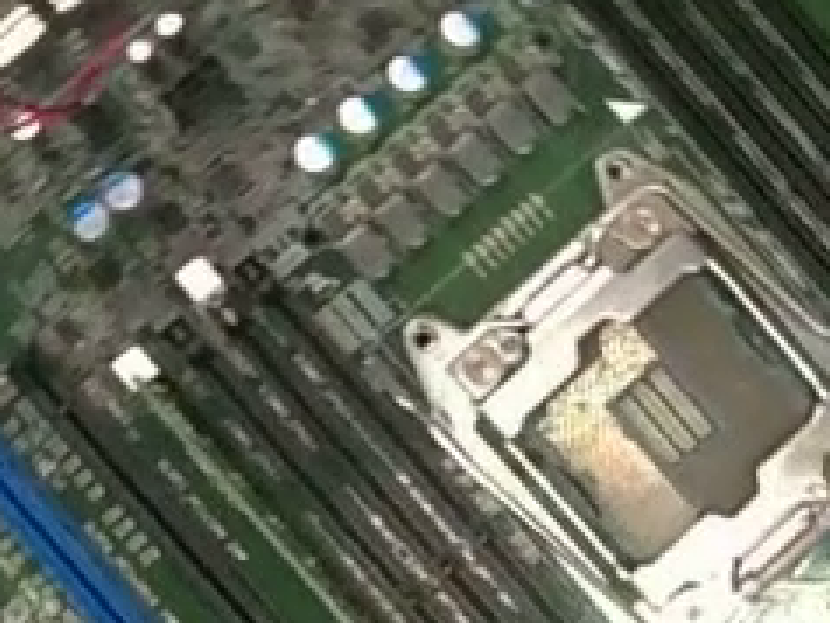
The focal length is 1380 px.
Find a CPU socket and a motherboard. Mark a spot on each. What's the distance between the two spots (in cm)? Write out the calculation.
CPU socket: at (653, 397), depth ≈ 30.5 cm
Motherboard: at (481, 372), depth ≈ 29.9 cm
Gap across the image ≈ 3.9 cm
Depth gap = 30.5 - 29.9 = 0.6 cm
Distance = √(gap across the image² + depth gap²) = √(3.9² + 0.6²) = 3.9 cm
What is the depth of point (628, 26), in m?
0.304
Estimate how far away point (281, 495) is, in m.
0.304
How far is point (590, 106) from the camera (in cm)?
30.7
